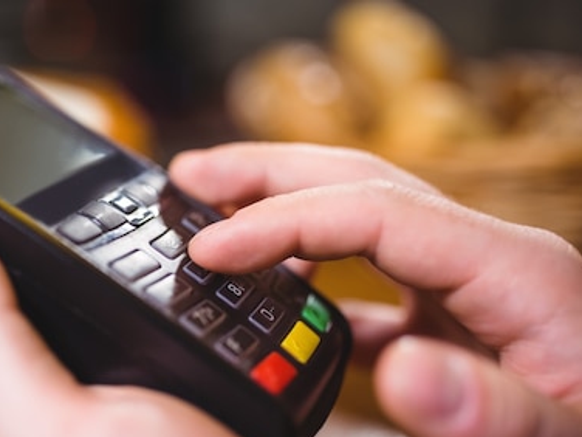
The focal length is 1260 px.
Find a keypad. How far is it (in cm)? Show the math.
Pixel: (198, 293)
Endpoints: (84, 206), (313, 358)
Apparent size = √((313 - 84)² + (358 - 206)²) = 275 px
Actual size ≈ 7.5 cm
Distance = focal length × actual size / apparent size = 1260 × 7.5 / 275 = 34.4 cm
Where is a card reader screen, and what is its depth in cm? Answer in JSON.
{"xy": [3, 143], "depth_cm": 36.5}
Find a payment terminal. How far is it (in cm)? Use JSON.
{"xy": [39, 230], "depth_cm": 32.9}
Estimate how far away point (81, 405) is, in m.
0.305
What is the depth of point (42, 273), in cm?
32.6
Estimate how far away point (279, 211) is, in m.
0.334
